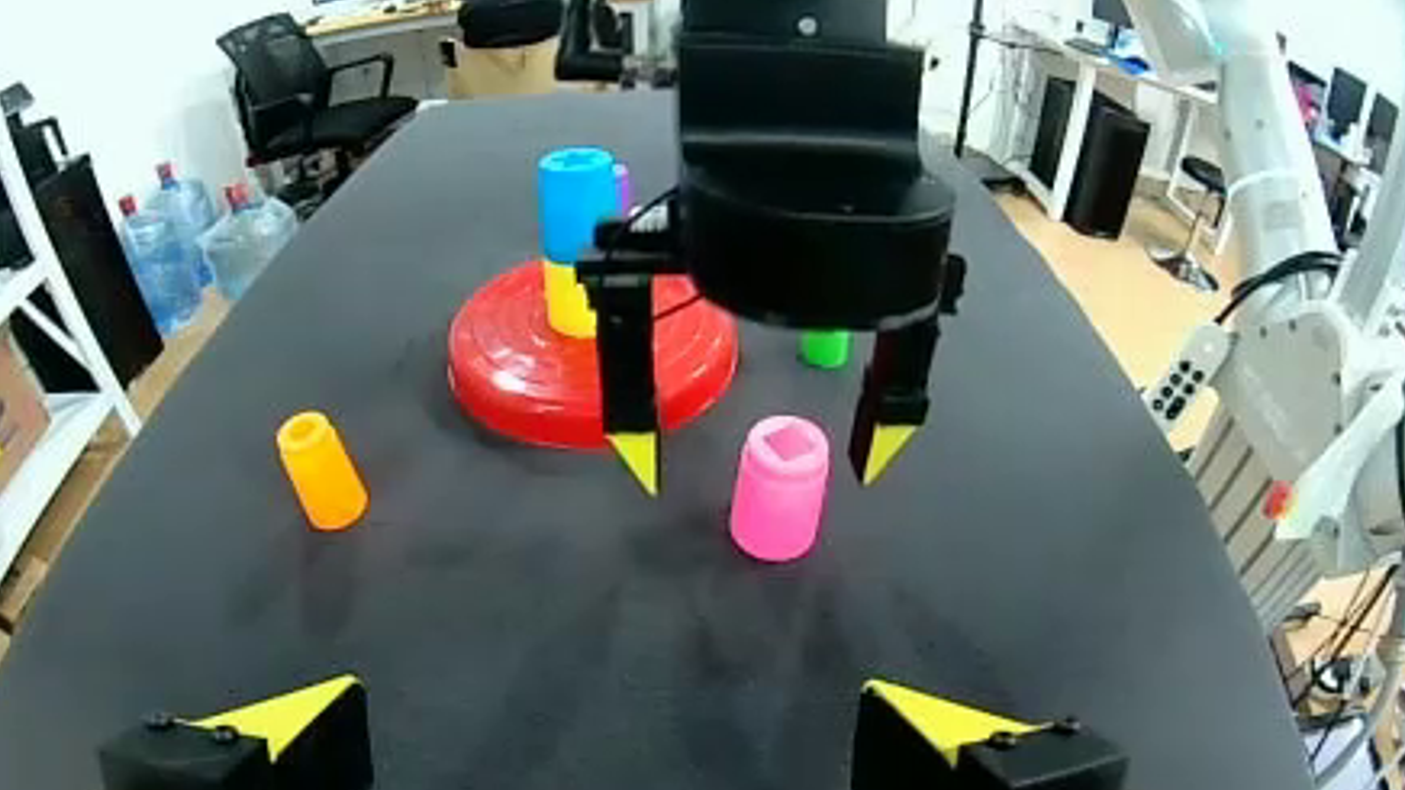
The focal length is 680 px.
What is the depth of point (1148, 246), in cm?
217.7
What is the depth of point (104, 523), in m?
0.323
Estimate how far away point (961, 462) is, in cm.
32.7
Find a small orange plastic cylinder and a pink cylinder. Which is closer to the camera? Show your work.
Small orange plastic cylinder: at (307, 443), depth ≈ 29.1 cm
Pink cylinder: at (781, 485), depth ≈ 26.4 cm
Depths: 26.4 < 29.1
Answer: pink cylinder
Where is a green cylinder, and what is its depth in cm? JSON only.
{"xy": [823, 349], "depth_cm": 38.2}
